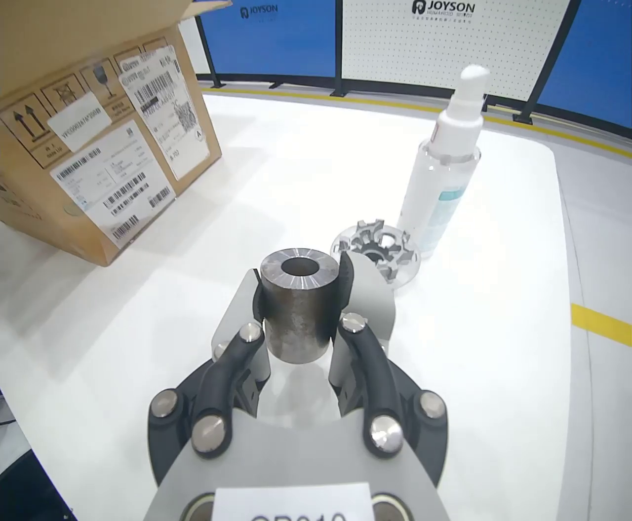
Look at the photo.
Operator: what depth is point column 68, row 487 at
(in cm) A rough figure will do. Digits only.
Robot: 13
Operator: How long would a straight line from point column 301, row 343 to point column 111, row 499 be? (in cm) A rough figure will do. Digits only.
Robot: 16
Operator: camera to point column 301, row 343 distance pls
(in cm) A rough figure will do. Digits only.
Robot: 11
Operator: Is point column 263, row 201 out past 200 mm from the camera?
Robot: yes
